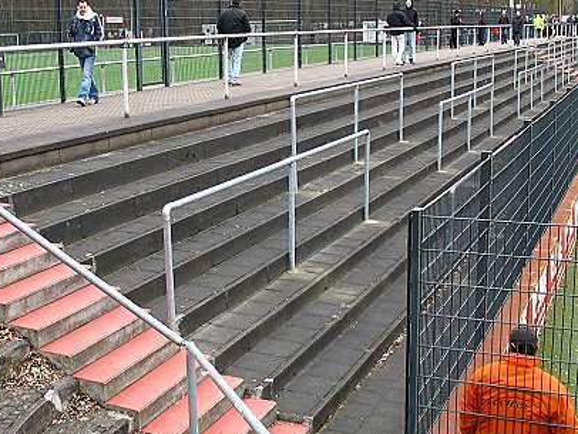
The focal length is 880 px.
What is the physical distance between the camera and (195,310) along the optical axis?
6.20m

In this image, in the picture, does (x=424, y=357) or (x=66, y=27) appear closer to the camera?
(x=424, y=357)

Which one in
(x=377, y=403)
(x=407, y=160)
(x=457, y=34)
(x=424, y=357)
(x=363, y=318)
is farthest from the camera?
(x=457, y=34)

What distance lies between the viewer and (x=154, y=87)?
1399 centimetres

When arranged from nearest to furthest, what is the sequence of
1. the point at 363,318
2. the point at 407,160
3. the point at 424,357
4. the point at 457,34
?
the point at 424,357 < the point at 363,318 < the point at 407,160 < the point at 457,34

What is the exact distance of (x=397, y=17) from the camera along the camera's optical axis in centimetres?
2031

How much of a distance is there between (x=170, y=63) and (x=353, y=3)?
12574mm

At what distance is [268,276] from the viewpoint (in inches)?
285

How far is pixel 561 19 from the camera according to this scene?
52784mm

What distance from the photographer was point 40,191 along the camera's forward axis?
22.0 ft

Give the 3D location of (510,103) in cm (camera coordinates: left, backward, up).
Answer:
(-476, -1898, 245)

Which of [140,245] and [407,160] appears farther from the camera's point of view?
[407,160]

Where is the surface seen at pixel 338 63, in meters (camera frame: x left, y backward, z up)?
(-1.17, -20.95, 3.66)

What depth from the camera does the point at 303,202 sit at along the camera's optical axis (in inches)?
348

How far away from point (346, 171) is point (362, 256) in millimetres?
2120

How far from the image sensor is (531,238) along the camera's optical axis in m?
6.50

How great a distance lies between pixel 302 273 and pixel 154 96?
18.2 feet

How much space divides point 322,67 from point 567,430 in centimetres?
1568

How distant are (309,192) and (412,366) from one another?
15.5 feet

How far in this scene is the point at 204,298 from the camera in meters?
6.44

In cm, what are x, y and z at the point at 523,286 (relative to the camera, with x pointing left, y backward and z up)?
(-157, -593, -47)

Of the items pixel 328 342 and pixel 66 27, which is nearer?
pixel 328 342

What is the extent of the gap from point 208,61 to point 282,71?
7.24ft
